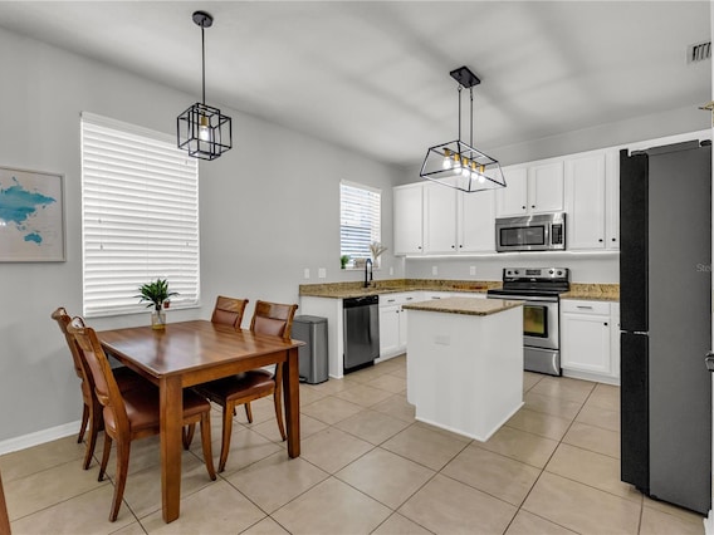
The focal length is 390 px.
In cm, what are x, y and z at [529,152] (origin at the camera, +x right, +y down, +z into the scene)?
(219, -146, 502)

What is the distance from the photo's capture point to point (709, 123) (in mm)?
4009

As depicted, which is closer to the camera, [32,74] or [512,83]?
[32,74]

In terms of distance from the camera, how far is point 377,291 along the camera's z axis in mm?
4696

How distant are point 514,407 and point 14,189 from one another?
406cm

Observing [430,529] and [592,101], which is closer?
[430,529]

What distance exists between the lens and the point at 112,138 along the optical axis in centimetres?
299

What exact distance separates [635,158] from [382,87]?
6.87ft

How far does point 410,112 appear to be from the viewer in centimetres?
402

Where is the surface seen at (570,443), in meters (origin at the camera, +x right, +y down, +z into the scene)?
(1.46, 1.22, 2.73)

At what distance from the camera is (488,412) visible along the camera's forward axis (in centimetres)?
280

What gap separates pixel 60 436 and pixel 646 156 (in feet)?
13.5

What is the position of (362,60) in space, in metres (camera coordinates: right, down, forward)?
(0.04, -1.59, 2.98)

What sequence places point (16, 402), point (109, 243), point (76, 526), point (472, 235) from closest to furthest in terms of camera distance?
point (76, 526)
point (16, 402)
point (109, 243)
point (472, 235)

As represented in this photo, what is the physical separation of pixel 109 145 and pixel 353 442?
295cm

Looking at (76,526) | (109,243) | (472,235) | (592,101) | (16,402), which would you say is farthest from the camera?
(472,235)

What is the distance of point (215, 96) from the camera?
351cm

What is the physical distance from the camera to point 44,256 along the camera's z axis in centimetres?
262

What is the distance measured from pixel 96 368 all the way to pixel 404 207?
15.5 feet

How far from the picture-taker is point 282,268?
14.2ft

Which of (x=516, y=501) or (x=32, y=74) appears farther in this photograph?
(x=32, y=74)

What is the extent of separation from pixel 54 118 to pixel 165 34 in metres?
1.02

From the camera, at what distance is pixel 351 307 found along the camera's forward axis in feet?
14.0
